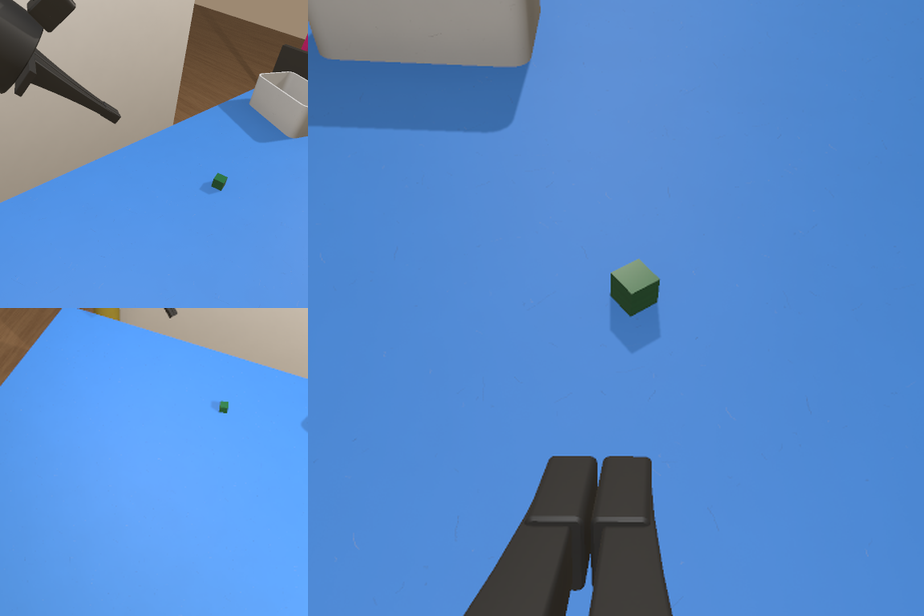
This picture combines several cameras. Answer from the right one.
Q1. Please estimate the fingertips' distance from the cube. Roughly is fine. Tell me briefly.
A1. 22 cm.

